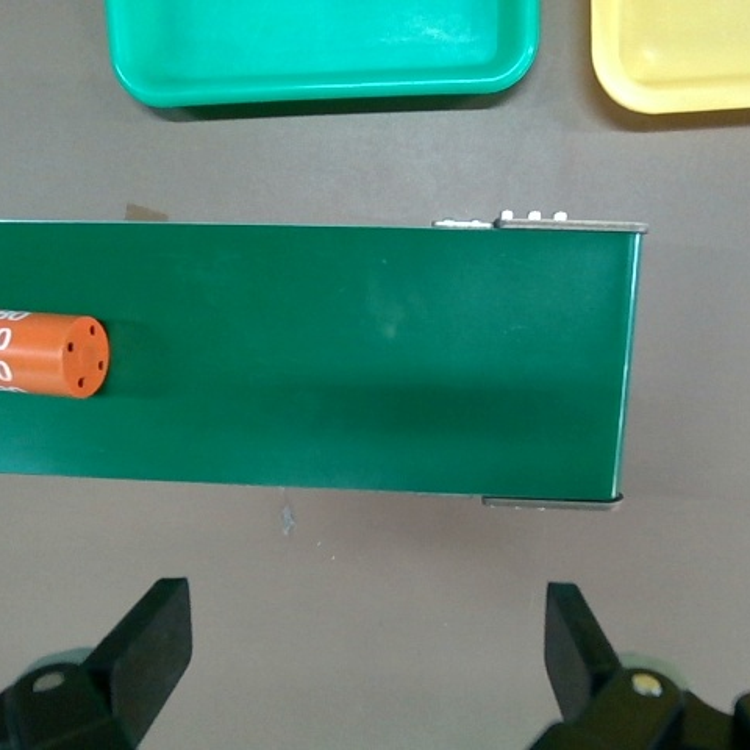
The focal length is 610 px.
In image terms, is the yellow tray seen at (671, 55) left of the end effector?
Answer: No.
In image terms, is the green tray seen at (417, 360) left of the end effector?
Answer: No.
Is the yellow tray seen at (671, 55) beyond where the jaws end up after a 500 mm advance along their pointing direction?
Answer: No.
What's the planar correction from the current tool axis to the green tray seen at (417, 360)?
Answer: Right by 15 mm / up by 49 mm.
